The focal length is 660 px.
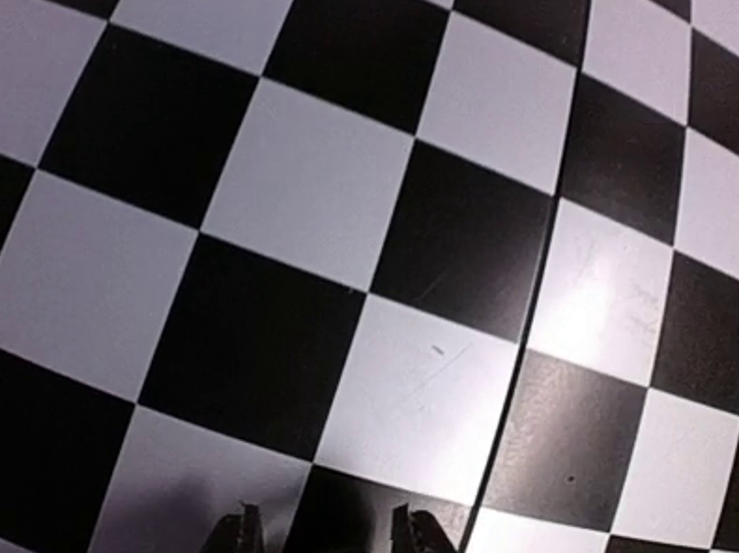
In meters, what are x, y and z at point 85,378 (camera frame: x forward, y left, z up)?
(0.103, 0.047, -0.018)

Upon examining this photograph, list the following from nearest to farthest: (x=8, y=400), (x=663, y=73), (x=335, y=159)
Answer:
(x=8, y=400)
(x=335, y=159)
(x=663, y=73)

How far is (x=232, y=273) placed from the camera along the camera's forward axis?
112 mm

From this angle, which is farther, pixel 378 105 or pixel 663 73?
pixel 663 73

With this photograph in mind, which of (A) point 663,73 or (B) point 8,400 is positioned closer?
(B) point 8,400

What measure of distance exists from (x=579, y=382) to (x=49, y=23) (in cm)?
12.4

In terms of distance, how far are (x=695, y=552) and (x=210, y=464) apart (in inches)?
4.25

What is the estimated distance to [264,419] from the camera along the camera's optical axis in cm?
11.0

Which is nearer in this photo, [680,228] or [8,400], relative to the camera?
[8,400]

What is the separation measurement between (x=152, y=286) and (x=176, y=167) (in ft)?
0.071

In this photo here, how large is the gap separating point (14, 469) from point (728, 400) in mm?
148

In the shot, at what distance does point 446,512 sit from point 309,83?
84 millimetres

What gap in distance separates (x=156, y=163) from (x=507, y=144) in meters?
0.069

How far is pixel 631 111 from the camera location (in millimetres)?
141

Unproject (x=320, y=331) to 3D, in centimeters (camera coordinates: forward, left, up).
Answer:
(11.5, 0.8, -1.0)

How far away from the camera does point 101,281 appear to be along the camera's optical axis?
0.105 metres

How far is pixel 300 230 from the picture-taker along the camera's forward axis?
0.381 ft

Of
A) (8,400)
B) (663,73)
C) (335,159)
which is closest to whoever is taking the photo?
(8,400)

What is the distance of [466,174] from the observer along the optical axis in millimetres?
126

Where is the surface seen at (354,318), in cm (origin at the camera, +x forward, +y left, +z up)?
(11.6, 0.3, -0.7)

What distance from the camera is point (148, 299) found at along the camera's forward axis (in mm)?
107

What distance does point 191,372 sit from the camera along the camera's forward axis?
0.353ft

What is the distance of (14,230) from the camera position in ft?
0.335
